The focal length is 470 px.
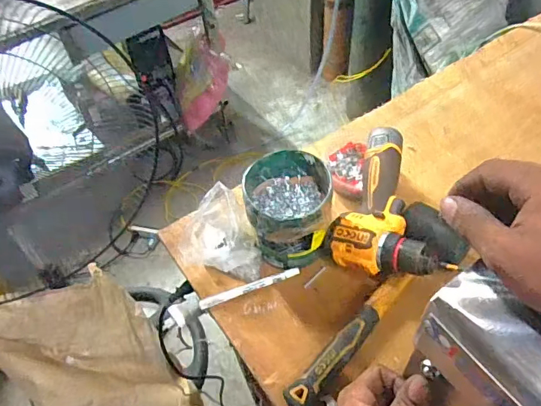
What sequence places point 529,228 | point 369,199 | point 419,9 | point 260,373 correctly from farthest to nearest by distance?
point 419,9, point 369,199, point 260,373, point 529,228

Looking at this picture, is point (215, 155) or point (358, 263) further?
point (215, 155)

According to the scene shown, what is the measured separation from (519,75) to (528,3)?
0.530 meters

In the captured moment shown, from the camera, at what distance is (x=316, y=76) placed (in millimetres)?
1968

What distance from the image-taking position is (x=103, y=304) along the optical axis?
949 millimetres

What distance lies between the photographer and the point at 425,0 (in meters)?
1.208

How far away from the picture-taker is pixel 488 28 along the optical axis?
3.942ft

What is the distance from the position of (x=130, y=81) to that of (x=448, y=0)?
1.069 m

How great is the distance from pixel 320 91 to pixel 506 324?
1787mm

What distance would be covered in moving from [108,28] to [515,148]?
1310 mm

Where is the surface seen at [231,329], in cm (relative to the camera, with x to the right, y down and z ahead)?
(-4.9, 16.2, 60.5)

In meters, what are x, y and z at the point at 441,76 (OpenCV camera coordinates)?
(0.330, -0.243, 0.889)

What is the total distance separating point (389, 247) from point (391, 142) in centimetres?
16.1

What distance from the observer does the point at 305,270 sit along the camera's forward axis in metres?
0.642

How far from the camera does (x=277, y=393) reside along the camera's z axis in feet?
1.809

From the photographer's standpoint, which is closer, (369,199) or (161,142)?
(369,199)

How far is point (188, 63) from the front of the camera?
1.728m

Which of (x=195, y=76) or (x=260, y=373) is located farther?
(x=195, y=76)

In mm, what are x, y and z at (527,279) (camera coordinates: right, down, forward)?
(146, 44, 260)

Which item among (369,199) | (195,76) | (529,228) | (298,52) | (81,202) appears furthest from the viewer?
(298,52)

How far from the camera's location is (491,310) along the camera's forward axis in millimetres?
288

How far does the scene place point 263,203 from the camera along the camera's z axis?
1.988 ft

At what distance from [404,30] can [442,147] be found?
677 millimetres
